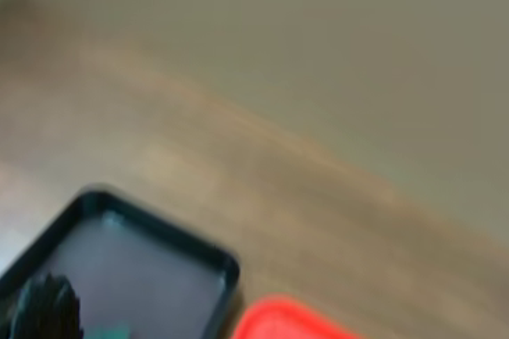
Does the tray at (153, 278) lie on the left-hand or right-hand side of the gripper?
Left.
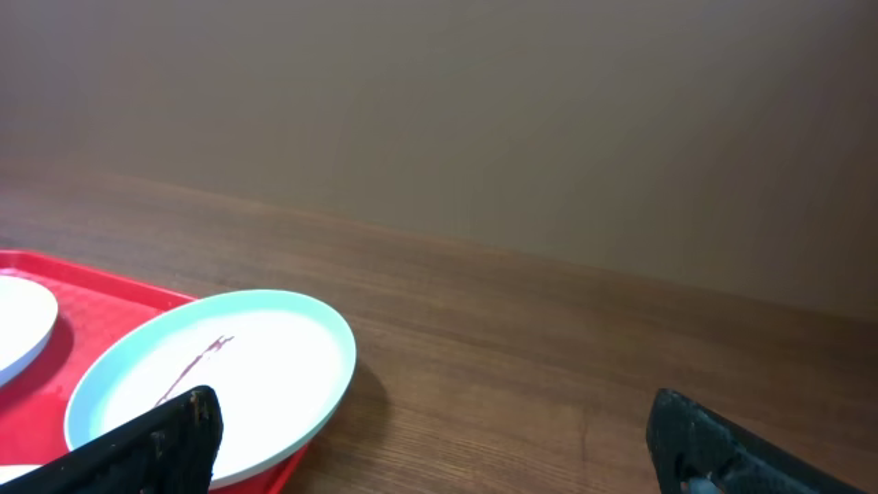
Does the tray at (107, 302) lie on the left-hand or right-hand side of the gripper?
Left.
